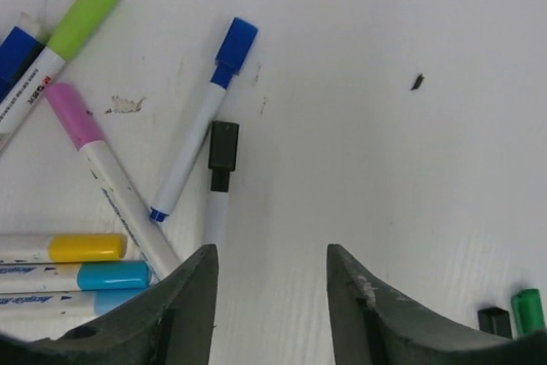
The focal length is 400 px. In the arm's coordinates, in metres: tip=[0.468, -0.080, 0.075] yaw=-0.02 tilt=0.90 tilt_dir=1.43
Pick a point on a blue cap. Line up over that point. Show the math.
Blue cap: pixel (240, 37)
Where the gripper would land: (255, 240)
Error right in the image ≈ -0.008 m
Error up in the image ≈ 0.098 m
Image right, in the arm's axes = (cos(yaw), sin(yaw)) = (cos(-0.02), sin(-0.02)) = (1.000, -0.020)
Image up, in the arm's axes = (-sin(yaw), cos(yaw)) = (0.020, 1.000)
Move = error right × image right + error up × image up = -0.008 × (1.000, -0.020) + 0.098 × (0.020, 1.000) = (-0.006, 0.098) m
New position = tip + move = (0.468, -0.080) + (-0.006, 0.098) = (0.462, 0.018) m
Length of the move = √((-0.006)² + 0.098²) = 0.098 m
Lined up before the move (within 0.02 m)? 0.098 ≥ 0.02, so no
